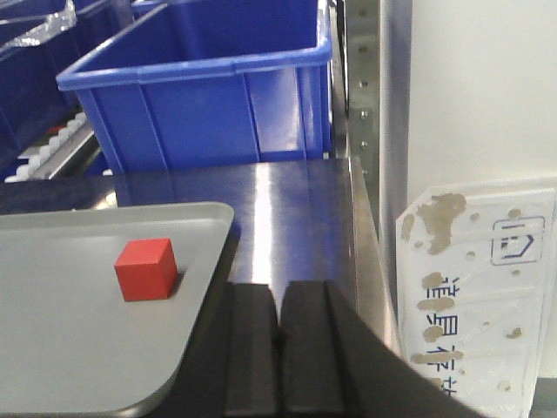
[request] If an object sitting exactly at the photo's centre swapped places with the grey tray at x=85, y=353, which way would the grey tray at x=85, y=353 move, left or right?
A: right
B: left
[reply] A
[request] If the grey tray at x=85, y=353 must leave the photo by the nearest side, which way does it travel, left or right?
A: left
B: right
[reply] A
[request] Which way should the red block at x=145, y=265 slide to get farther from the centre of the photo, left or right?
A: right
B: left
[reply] B
